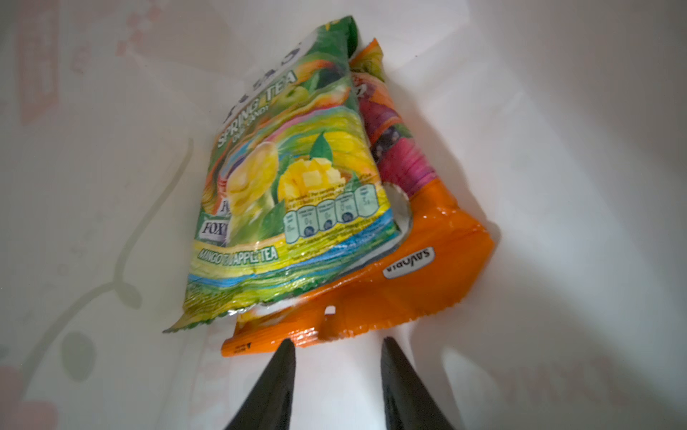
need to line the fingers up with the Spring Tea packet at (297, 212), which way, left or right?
Should be left.
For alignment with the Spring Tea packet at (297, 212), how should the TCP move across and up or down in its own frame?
Go 0.7 inches to the left and 1.3 inches up.
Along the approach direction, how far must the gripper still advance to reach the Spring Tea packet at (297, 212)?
The Spring Tea packet at (297, 212): 1.8 inches.
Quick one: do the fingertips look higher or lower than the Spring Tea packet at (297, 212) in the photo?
In the photo, the fingertips appear lower than the Spring Tea packet at (297, 212).
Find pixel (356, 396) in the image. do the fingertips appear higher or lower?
In the image, the fingertips appear higher than pixel (356, 396).
